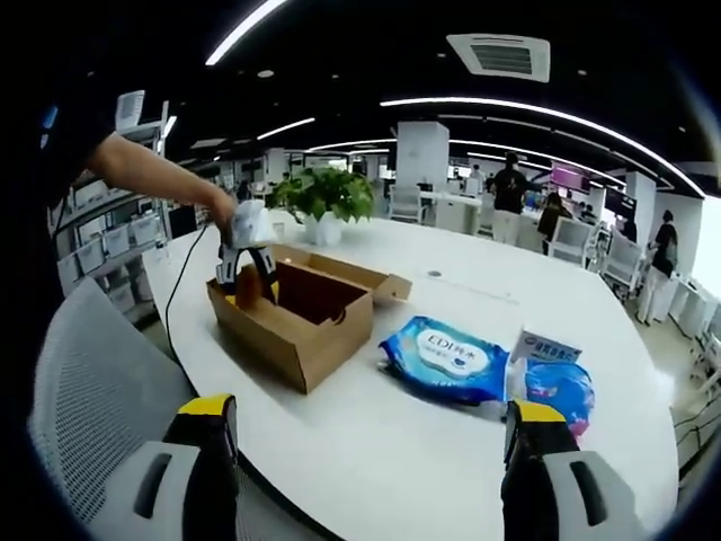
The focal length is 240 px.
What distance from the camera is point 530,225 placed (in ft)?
7.89

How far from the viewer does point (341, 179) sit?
770 millimetres

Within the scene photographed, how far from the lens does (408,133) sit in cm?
478.5

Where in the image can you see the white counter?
(372, 440)

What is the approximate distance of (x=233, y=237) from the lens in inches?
12.49

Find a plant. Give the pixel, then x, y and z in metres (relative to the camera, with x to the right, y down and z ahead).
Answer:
(325, 194), at (-0.157, -0.324, 0.756)

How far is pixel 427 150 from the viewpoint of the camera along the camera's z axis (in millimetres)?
4826

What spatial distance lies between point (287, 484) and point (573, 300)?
0.79 meters

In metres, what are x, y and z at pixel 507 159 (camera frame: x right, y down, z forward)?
(1.659, -1.589, 2.245)

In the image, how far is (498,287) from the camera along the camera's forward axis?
577 mm

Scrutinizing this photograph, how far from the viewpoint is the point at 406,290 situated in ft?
1.50

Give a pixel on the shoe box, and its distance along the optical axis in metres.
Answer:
(296, 322), 0.426 metres

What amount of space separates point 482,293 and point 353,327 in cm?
37.1

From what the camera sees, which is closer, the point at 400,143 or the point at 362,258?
the point at 362,258

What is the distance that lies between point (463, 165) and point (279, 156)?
15.719 ft

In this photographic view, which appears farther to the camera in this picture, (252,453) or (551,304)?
(551,304)

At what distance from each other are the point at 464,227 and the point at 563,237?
1.44 meters

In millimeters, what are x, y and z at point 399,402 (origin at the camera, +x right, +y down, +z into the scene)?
(36, 145, 280)

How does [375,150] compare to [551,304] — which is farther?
[375,150]

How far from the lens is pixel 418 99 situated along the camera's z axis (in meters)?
3.16
